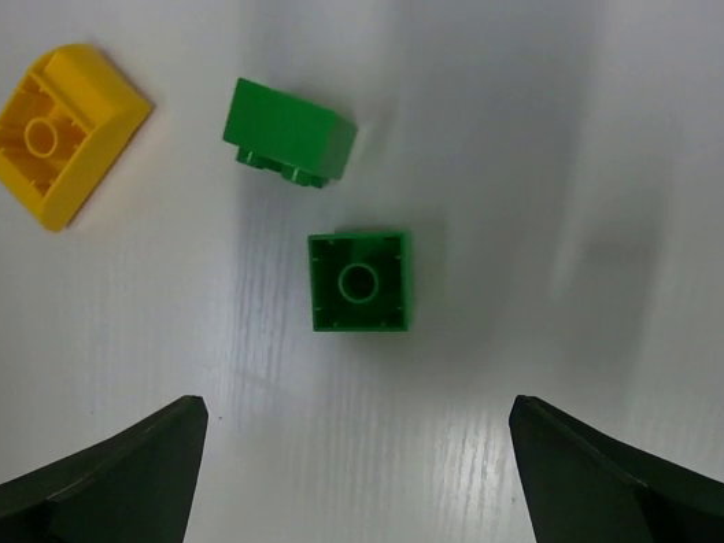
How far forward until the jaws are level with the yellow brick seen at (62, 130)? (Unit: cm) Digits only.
9.5
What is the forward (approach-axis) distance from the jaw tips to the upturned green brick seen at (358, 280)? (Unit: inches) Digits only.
1.9
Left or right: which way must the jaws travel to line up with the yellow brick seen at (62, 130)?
left
